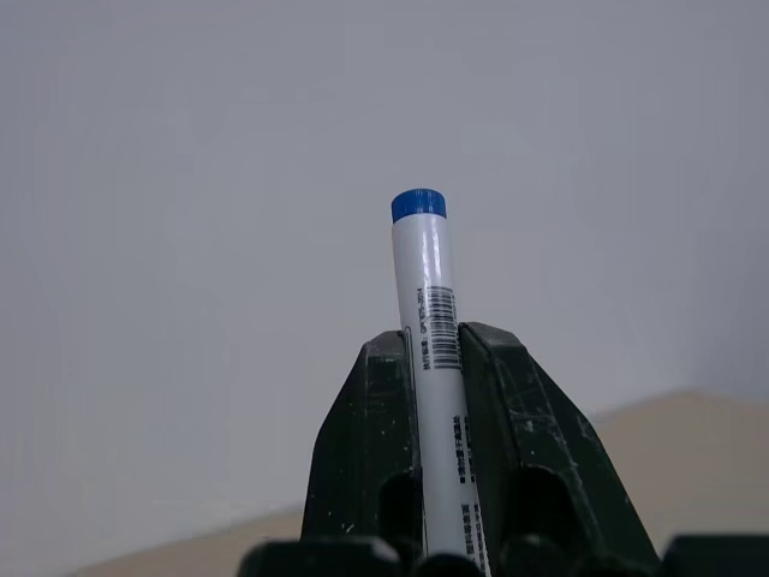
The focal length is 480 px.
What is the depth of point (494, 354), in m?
0.08
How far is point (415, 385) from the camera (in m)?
0.09
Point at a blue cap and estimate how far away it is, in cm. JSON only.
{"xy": [415, 201], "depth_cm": 10.5}
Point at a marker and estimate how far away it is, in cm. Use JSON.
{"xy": [421, 225], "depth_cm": 10.2}
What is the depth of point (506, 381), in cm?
7.1
